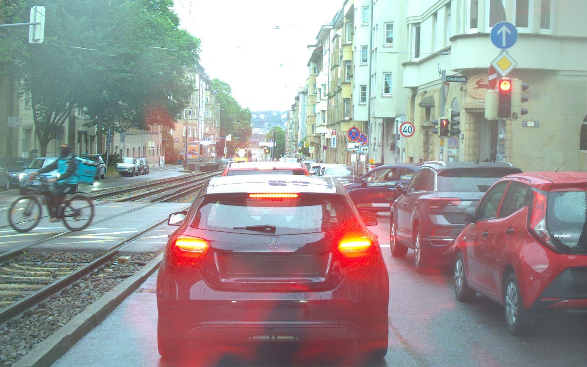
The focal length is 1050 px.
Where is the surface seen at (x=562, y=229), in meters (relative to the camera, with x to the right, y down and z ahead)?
(2.32, 0.42, 8.99)

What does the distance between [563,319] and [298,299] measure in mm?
2758

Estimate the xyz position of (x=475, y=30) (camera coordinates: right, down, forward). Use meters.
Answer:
(6.14, -4.95, 34.98)

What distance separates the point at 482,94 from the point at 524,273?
1039 inches

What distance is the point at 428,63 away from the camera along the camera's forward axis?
47733 millimetres

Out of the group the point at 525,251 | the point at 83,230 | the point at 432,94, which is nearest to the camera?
the point at 525,251

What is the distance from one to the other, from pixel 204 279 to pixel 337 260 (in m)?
0.98

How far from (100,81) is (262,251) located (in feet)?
162

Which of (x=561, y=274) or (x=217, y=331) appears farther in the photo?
(x=561, y=274)

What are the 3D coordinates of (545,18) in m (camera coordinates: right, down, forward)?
(8.18, -5.15, 33.77)

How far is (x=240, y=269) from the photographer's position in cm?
759

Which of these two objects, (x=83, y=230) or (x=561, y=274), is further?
(x=83, y=230)

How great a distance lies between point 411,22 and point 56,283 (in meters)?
44.8

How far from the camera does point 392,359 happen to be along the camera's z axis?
26.4 feet

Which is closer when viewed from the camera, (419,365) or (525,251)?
(419,365)

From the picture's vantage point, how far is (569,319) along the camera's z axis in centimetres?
890

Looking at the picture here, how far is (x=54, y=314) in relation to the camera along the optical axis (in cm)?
1070

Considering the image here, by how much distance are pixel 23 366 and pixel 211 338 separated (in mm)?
1396

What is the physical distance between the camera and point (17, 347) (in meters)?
8.78

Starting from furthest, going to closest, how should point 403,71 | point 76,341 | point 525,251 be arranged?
1. point 403,71
2. point 525,251
3. point 76,341

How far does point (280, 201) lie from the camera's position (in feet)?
25.7

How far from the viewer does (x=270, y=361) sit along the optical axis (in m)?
7.61

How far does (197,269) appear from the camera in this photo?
25.2ft
